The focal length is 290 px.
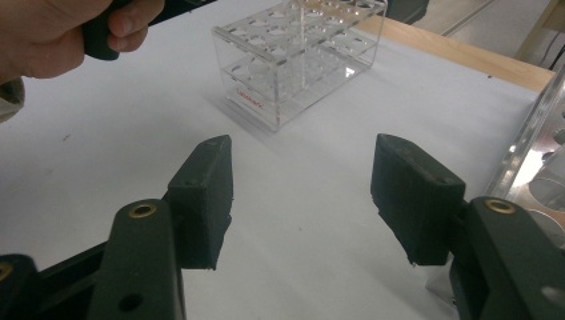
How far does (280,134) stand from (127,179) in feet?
0.45

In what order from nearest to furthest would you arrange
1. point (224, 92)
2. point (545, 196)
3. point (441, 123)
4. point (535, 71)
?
point (545, 196) < point (441, 123) < point (224, 92) < point (535, 71)

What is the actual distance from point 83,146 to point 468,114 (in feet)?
1.20

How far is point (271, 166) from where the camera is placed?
24.4cm

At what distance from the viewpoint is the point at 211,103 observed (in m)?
0.30

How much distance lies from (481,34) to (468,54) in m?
1.87

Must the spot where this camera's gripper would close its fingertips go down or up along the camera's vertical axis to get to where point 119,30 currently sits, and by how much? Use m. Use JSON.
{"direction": "up", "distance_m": 0.083}

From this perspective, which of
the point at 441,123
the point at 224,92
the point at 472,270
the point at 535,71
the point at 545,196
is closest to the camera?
the point at 472,270

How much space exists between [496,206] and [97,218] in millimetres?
240

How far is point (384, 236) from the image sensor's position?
0.20m

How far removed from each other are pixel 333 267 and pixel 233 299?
0.07m

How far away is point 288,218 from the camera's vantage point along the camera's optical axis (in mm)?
212

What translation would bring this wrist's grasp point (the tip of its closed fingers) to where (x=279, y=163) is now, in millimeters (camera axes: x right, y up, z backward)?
(-11, 4, -133)

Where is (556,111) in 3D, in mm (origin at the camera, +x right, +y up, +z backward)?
(166, 29, -174)

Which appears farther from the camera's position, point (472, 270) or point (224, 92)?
point (224, 92)

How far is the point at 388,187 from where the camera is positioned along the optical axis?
0.09 meters

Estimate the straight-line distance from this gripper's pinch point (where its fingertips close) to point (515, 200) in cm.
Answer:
10.1

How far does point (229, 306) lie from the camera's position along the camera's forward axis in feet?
0.57

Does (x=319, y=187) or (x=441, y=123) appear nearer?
(x=319, y=187)

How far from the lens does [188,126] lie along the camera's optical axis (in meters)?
0.28

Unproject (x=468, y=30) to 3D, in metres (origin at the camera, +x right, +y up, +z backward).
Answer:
(1.207, 0.842, -1.862)

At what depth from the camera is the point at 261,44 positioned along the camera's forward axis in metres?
0.24

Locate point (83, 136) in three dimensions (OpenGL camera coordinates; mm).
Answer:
(-187, 22, -271)

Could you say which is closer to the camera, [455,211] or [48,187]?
[455,211]

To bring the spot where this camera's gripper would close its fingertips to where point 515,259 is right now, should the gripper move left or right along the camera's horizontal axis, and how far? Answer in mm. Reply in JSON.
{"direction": "right", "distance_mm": 35}

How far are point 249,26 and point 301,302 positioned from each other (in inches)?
8.95

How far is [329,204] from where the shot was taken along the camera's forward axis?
0.22 meters
